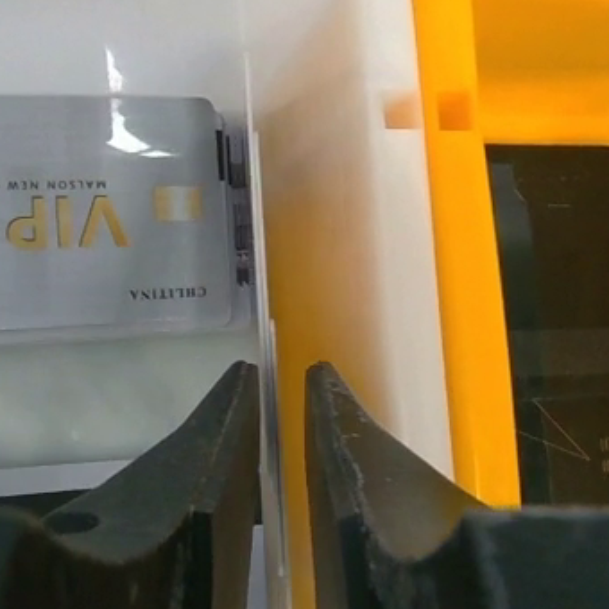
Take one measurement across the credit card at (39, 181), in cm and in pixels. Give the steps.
Physical size: about 5.6 cm
Edge pixels: (39, 97), (39, 337)
Size in the image = 337 - 97 = 240 px
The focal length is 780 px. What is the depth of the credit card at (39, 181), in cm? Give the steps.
Distance = focal length * physical size / size in the image = 780 * 5.6 / 240 = 18.2 cm
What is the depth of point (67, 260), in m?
0.178
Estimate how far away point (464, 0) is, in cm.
13.7
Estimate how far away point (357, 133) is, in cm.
13.5
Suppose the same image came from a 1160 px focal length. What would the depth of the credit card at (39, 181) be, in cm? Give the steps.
Distance = focal length * physical size / size in the image = 1160 * 5.6 / 240 = 27.1 cm
